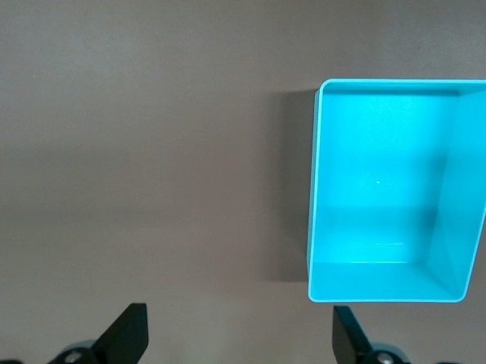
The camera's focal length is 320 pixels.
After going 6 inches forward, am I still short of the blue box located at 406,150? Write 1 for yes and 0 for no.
1

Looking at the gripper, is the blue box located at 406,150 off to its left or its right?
Right.

